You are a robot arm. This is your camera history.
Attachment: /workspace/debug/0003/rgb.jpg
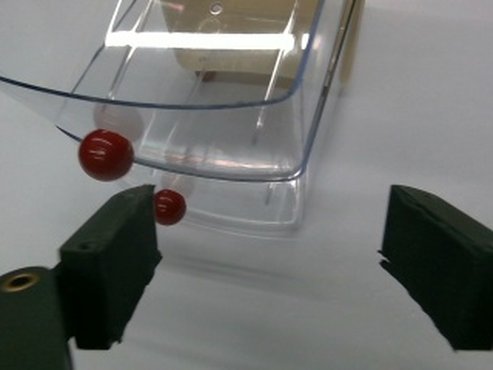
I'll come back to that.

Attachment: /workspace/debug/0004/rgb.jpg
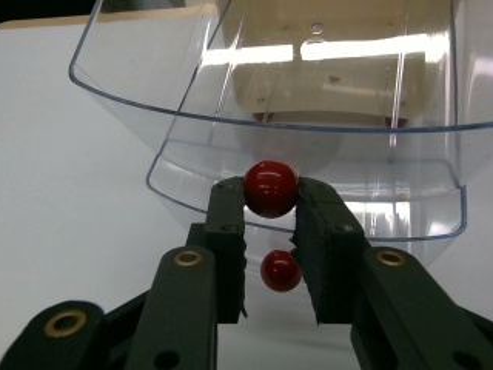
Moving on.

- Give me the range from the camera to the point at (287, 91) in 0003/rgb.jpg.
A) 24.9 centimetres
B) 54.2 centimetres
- A
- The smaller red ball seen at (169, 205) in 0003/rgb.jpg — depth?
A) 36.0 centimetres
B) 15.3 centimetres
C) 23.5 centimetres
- B
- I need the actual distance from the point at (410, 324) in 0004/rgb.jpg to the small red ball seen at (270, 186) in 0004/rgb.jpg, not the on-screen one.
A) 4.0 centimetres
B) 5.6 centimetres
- B
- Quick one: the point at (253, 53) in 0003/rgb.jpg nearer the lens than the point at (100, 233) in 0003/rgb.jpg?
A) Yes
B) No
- B
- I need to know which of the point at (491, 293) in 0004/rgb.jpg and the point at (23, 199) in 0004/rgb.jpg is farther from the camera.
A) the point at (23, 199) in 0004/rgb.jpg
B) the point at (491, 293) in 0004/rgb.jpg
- A
